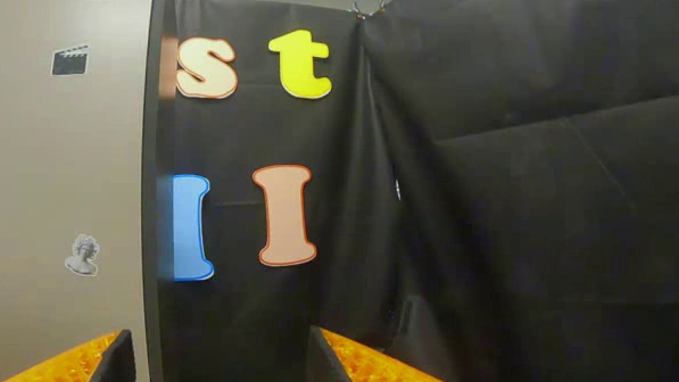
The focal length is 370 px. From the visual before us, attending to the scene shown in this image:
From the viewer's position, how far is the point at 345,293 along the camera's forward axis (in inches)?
40.34

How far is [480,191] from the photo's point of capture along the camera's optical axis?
2.480ft

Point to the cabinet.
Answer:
[26, 208]

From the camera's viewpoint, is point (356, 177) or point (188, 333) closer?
point (188, 333)

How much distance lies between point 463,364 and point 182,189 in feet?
2.86

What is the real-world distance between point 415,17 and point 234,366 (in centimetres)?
124.9

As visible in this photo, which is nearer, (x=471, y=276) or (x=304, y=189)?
(x=471, y=276)

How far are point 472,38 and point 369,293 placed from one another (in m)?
0.81

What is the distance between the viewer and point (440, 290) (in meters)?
0.88

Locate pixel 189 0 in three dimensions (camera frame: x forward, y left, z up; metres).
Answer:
(0.959, 0.439, 0.714)

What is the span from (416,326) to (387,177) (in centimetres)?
48.9

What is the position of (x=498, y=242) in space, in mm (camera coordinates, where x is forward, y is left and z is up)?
(710, -343, -119)

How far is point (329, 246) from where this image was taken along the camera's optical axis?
1.04 m

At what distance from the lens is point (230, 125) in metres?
0.96

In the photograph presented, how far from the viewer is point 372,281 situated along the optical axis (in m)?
1.02

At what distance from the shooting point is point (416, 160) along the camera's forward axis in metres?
0.97

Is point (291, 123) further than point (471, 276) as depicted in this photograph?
Yes

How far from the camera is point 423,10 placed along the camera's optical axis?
3.040 feet
